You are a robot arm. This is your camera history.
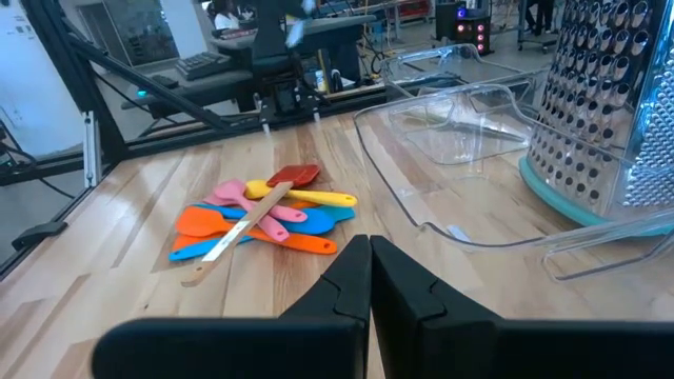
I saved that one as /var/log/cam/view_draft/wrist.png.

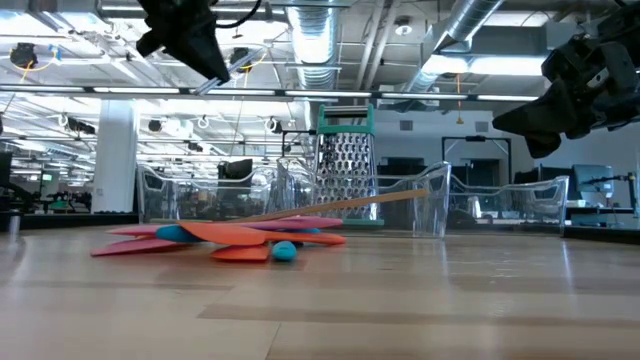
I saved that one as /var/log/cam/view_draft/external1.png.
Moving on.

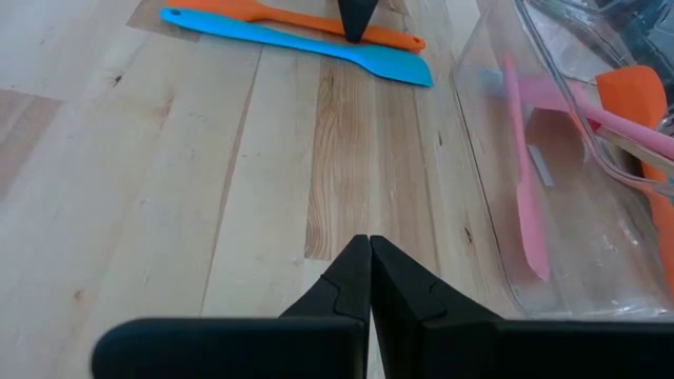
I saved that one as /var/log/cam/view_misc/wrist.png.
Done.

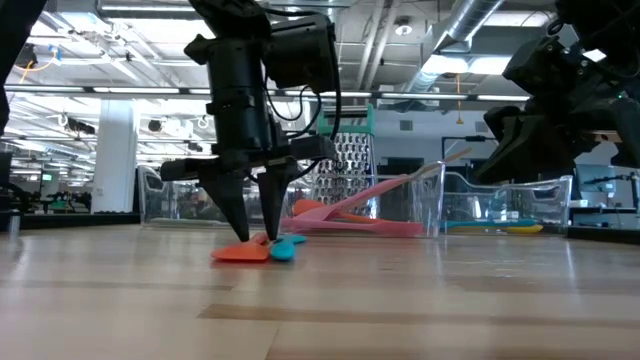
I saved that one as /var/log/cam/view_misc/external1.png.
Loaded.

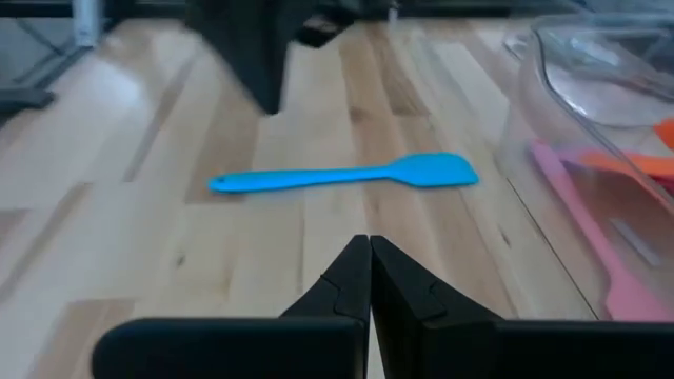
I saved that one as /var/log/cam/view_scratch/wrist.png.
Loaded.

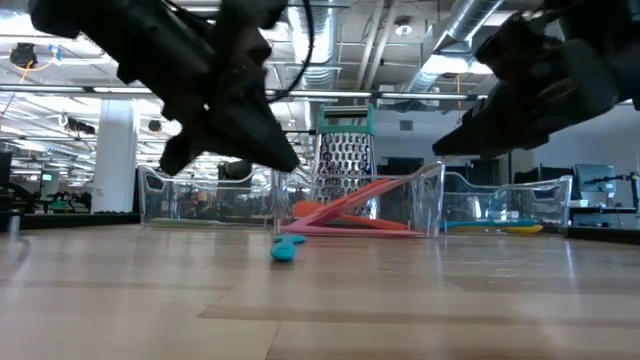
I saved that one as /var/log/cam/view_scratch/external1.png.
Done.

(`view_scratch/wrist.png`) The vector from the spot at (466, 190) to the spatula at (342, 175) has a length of 3.8 in.
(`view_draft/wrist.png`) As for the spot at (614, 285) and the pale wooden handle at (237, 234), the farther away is the pale wooden handle at (237, 234).
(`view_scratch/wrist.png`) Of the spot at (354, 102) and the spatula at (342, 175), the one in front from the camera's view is the spatula at (342, 175).
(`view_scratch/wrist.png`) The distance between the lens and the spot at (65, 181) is 10.5 in.
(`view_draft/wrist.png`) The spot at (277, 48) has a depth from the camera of 25.2 in.
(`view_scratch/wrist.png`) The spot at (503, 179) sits 11.0 in from the camera.
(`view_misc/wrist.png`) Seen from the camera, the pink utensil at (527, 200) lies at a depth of 9.7 in.
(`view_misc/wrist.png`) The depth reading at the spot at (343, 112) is 9.6 in.
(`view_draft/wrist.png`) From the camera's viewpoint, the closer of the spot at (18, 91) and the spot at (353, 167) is the spot at (353, 167).
